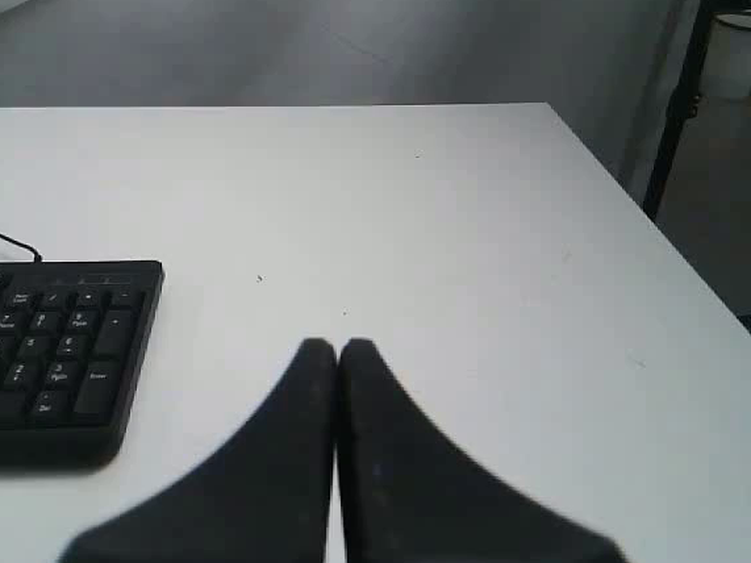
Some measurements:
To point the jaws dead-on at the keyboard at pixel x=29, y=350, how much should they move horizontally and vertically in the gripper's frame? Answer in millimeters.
The gripper should go 156 millimeters to the left and 100 millimeters down.
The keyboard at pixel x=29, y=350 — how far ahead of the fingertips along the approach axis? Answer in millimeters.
About 199 millimeters along the axis.
